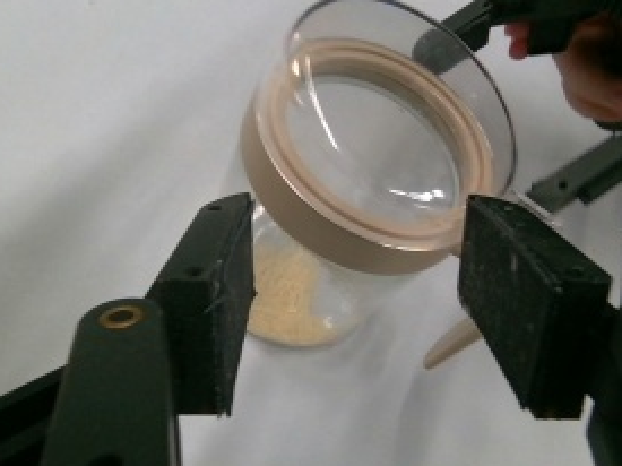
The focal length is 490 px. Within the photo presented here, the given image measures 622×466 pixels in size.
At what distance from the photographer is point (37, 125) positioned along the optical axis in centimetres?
21.2

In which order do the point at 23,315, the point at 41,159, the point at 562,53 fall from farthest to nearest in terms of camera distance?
the point at 562,53
the point at 41,159
the point at 23,315

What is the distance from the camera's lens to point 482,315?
99mm

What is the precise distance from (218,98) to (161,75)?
3.0 cm

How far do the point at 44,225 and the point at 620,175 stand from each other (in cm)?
21.8

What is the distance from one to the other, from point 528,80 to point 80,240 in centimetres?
32.7

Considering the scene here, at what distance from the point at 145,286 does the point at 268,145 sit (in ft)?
0.30

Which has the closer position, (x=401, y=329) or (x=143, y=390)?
(x=143, y=390)

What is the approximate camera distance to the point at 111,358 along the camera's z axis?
2.46 inches

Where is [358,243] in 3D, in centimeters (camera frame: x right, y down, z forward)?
(1.3, 0.3, 13.7)

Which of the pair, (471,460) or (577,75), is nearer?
(471,460)

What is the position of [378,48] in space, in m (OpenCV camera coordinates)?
(0.023, -0.062, 0.164)

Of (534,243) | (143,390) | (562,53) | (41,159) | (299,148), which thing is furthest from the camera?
(562,53)

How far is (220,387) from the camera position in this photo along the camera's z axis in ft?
0.26

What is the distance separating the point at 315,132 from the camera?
0.14 meters

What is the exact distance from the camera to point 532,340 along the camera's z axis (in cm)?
7.9

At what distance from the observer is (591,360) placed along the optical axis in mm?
77

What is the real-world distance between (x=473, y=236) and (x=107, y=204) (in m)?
0.16

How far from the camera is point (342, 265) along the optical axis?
0.15 m

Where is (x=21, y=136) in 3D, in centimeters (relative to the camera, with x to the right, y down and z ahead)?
(-12.3, -4.1, 20.7)

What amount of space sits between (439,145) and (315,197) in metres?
0.05

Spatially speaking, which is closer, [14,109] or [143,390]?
[143,390]

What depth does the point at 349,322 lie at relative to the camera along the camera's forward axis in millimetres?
209
